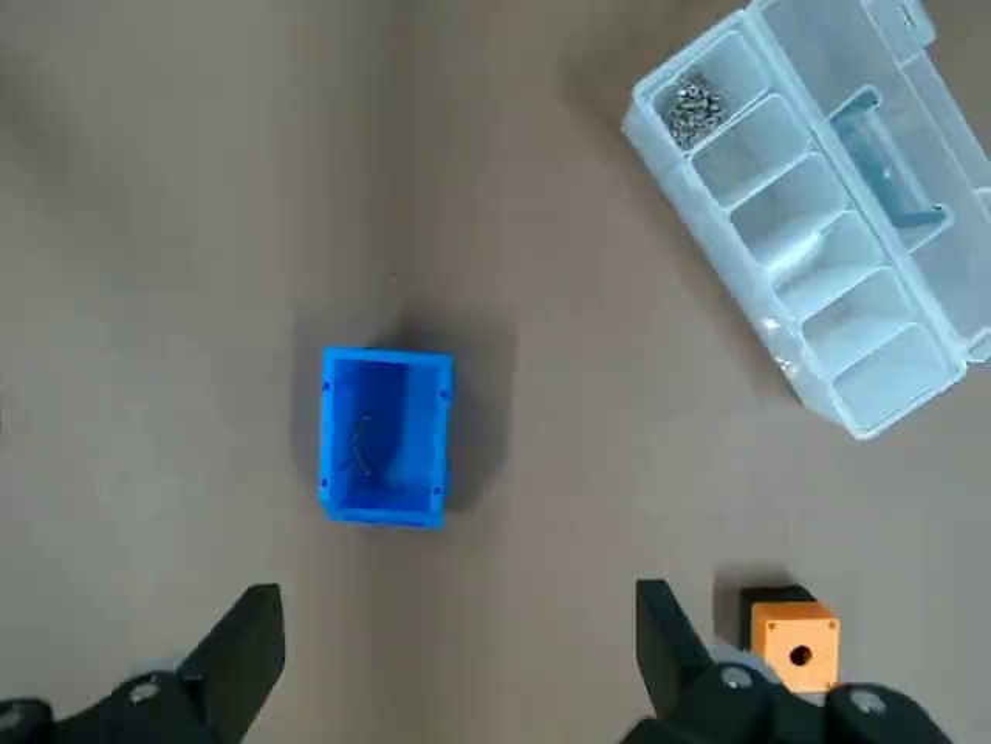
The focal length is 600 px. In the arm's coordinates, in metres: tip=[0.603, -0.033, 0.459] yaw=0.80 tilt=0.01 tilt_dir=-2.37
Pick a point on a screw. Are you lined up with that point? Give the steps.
Screw: at (734, 675)
Where the gripper would land: (496, 377)
Gap right in the image: about 0.047 m
Gap up in the image: about 0.013 m, ignoring height (the point only appears below the landing spot because of the viewpoint)
Image right, in the arm's axes = (cos(yaw), sin(yaw)) = (cos(0.80), sin(0.80)) = (0.697, 0.717)
Image up, in the arm's axes = (-sin(yaw), cos(yaw)) = (-0.717, 0.697)
Move = gap right * image right + gap up * image up = 0.047 * (0.697, 0.717) + 0.013 * (-0.717, 0.697) = (0.023, 0.043) m
Goal = tip + move = (0.603, -0.033) + (0.023, 0.043) = (0.626, 0.010) m
Length of the move = sqrt(0.023^2 + 0.043^2) = 0.049 m
Lined up (within 0.02 m)? 0.049 >= 0.02, so no
